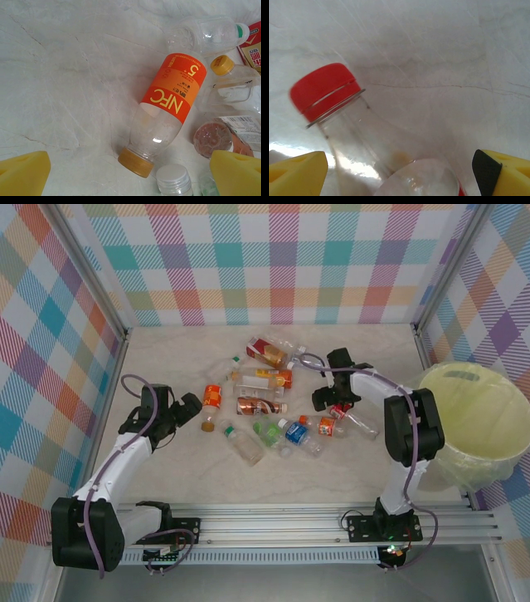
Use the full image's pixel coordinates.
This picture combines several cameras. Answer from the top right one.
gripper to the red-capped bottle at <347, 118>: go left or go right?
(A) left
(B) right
A
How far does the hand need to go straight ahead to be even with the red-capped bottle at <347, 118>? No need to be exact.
1 inch
